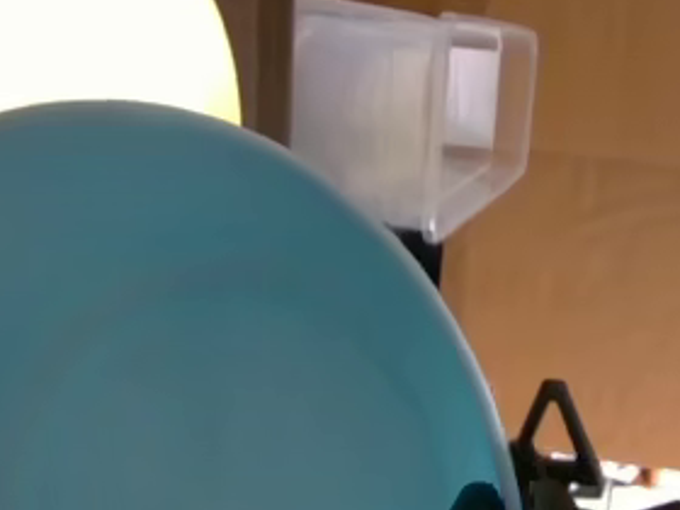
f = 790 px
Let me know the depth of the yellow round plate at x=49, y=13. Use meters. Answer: About 0.300m
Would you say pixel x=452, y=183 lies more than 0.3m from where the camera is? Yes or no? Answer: Yes
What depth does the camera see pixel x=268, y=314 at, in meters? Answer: About 0.148m
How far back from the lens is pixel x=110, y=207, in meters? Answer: About 0.144m
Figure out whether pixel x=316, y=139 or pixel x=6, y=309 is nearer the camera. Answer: Pixel x=6, y=309
